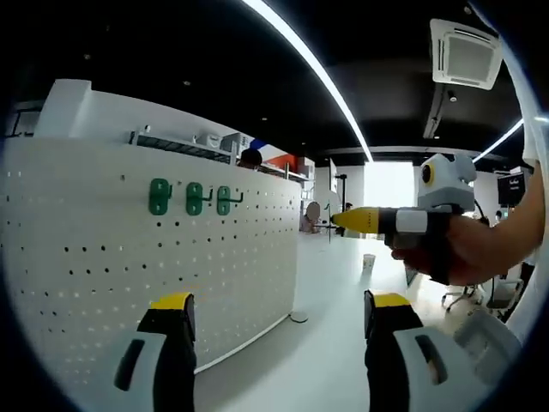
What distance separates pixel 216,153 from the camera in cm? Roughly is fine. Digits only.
259

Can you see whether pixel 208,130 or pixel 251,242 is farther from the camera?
pixel 208,130

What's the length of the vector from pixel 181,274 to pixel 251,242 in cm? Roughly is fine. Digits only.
14

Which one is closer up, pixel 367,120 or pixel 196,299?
pixel 196,299

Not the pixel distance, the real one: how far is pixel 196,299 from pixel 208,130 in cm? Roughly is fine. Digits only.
321

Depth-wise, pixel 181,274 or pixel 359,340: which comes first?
pixel 181,274

